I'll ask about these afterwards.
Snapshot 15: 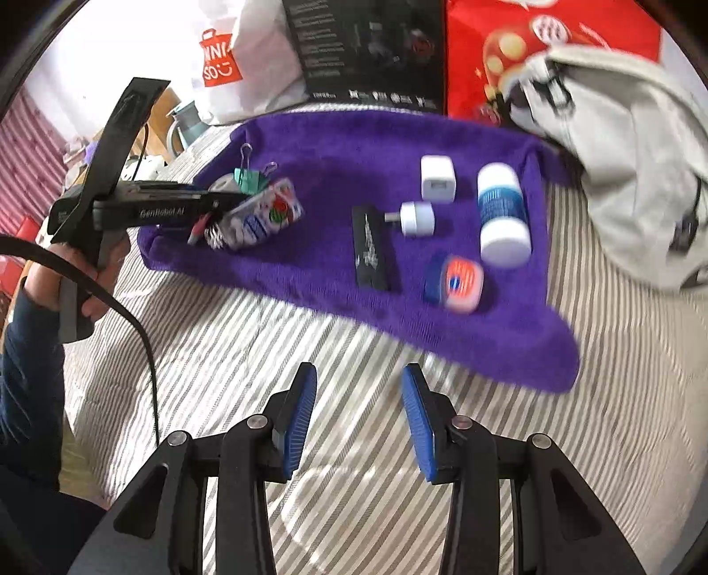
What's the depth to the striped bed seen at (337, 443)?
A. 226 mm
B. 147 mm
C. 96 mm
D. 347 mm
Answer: B.
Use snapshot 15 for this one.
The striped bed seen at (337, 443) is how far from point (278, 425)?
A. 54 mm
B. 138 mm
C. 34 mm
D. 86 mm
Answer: D.
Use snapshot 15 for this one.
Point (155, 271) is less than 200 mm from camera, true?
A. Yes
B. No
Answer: B.
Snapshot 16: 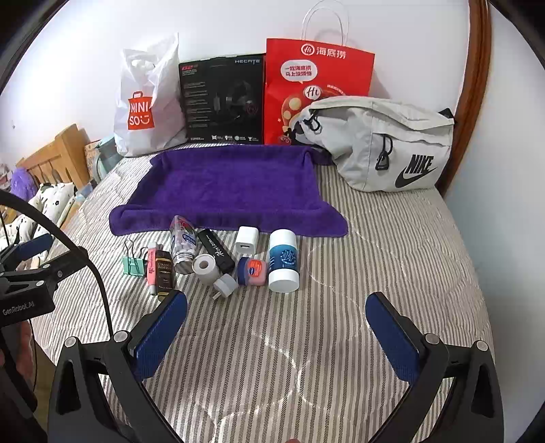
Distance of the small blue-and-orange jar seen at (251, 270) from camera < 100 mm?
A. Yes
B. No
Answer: B.
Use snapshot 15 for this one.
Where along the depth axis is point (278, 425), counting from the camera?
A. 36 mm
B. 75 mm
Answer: B.
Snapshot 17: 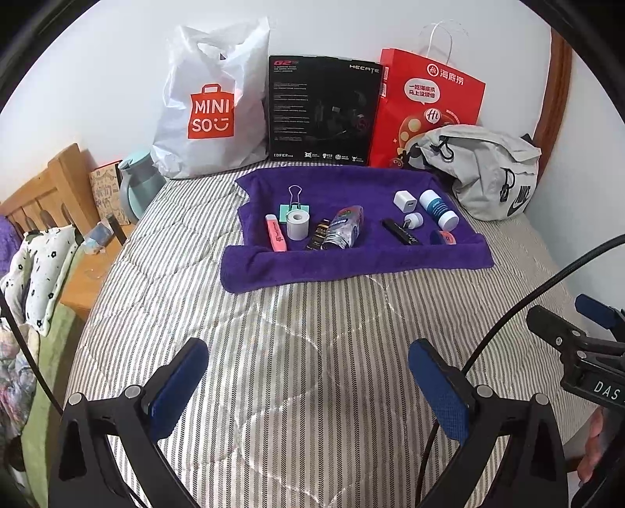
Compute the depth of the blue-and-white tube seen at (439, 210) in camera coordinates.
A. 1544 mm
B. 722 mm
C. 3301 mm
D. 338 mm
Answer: D.
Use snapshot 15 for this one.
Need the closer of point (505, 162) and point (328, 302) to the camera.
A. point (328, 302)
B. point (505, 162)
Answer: A.
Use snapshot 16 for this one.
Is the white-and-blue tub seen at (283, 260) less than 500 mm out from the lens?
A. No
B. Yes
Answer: B.
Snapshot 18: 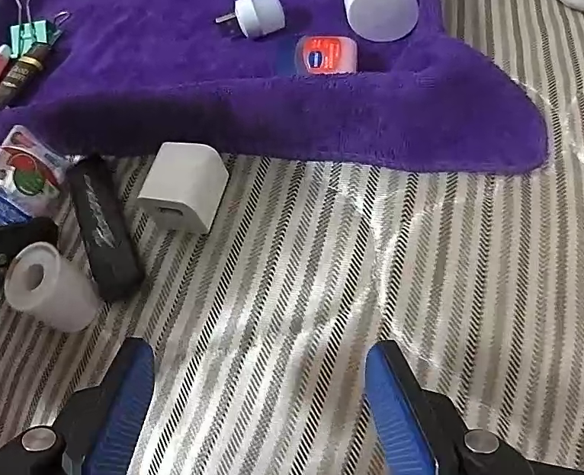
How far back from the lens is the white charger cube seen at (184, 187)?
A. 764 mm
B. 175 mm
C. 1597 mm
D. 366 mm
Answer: B.
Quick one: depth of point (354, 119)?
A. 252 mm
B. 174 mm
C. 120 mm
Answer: B.
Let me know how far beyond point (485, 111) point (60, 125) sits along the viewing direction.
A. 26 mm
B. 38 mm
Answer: B.
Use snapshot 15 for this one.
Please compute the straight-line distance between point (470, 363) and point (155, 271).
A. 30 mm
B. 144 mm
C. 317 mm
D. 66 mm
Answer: C.
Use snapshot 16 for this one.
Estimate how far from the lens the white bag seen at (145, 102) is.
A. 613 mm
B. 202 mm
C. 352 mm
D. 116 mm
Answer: C.
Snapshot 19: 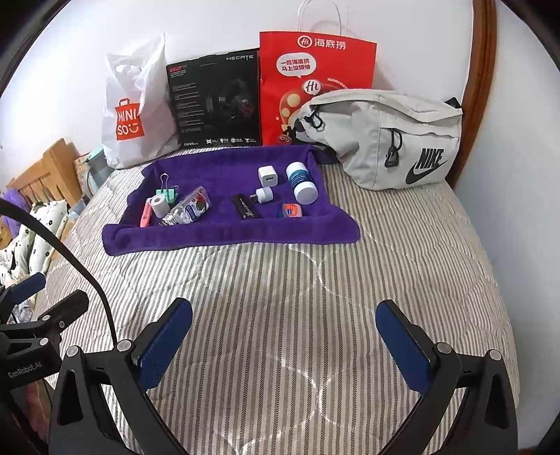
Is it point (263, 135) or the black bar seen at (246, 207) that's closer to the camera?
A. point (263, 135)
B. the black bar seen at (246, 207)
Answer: B.
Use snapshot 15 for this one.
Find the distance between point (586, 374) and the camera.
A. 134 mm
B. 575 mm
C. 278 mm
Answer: A.
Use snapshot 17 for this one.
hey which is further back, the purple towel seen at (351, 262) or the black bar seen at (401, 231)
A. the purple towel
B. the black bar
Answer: B.
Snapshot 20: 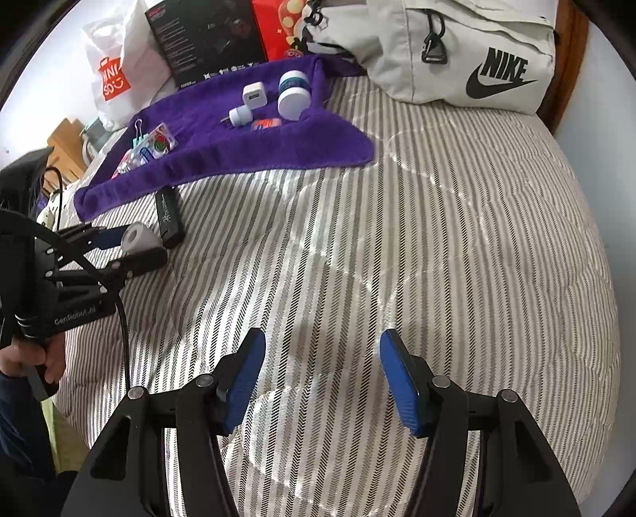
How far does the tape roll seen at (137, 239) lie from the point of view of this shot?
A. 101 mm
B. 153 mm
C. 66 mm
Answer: B.
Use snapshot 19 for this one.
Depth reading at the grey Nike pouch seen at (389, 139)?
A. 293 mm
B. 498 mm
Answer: A.
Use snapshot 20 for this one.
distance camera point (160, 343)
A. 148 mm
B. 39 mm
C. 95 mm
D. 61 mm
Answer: A.
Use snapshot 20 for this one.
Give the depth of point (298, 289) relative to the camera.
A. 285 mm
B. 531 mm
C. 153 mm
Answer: C.
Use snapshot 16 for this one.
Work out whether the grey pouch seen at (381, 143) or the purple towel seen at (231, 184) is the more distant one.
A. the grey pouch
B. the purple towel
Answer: B.
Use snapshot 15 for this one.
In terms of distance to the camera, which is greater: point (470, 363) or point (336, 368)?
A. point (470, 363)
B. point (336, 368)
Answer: B.
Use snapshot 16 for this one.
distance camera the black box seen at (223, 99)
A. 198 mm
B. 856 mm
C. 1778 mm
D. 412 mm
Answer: D.
